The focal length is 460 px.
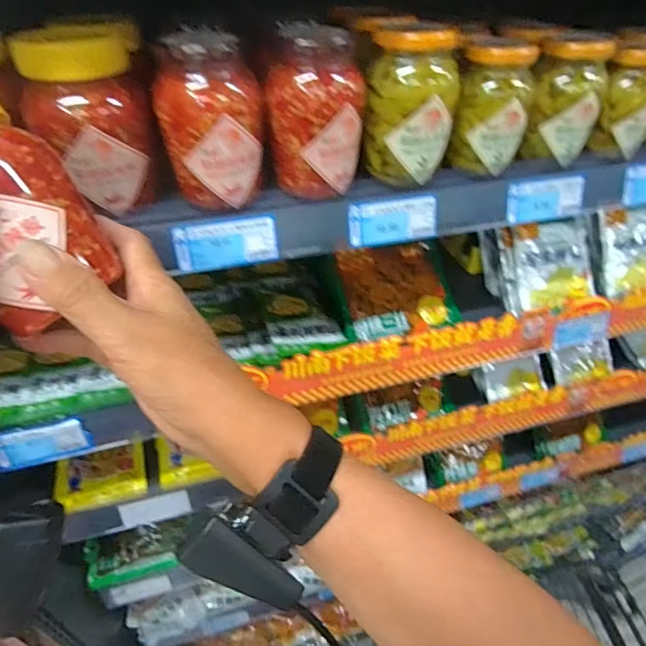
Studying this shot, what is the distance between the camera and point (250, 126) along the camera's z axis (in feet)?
1.13

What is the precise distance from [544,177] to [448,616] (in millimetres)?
381

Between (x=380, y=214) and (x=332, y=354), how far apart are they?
6.77 inches

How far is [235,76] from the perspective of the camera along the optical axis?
33.4cm

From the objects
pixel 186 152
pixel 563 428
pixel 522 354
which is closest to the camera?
pixel 186 152

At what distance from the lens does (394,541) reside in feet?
0.77

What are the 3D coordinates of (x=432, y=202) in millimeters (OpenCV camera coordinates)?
(100, -110, 418)

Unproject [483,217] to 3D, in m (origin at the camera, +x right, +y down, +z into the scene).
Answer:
(0.155, -0.102, 0.442)

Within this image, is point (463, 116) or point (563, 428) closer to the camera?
point (463, 116)

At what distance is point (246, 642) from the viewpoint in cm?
106.7

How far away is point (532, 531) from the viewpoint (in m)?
1.28

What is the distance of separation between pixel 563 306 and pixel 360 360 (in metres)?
0.28

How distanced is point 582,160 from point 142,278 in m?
0.43

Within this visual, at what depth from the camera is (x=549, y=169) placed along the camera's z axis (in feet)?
1.43

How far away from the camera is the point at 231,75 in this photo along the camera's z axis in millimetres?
334

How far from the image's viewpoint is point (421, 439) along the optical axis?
669 mm

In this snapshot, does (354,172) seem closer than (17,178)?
No

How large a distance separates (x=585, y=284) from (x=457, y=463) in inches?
15.61

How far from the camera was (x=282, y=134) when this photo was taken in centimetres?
36.2

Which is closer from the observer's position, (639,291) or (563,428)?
(639,291)

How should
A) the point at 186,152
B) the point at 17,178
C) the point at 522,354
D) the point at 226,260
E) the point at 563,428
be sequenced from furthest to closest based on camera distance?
the point at 563,428, the point at 522,354, the point at 226,260, the point at 186,152, the point at 17,178

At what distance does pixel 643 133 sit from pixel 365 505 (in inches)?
17.54

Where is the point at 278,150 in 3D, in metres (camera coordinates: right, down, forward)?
(-0.037, -0.142, 0.377)
